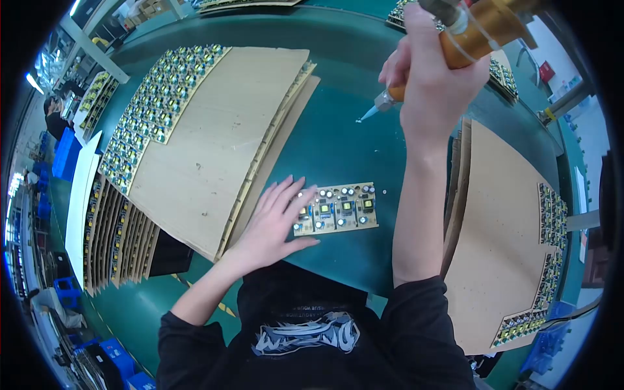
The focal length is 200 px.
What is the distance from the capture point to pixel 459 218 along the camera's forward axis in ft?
0.859

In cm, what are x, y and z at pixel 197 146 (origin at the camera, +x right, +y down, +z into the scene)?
(-19.7, -10.0, 30.8)

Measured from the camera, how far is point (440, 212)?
0.572 ft

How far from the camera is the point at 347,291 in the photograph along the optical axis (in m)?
0.413

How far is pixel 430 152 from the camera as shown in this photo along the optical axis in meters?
0.123

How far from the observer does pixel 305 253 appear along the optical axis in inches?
12.75

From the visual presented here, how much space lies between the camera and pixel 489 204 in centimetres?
22.9

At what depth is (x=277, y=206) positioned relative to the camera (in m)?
0.296

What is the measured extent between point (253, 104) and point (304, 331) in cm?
43.5

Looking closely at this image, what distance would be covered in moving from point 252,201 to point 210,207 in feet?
0.240

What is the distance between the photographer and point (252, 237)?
28.1cm

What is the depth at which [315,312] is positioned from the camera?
388mm

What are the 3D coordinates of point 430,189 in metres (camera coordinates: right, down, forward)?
(0.103, -0.011, 0.147)

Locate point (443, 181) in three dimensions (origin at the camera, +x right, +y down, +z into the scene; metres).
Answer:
(0.116, -0.018, 0.143)
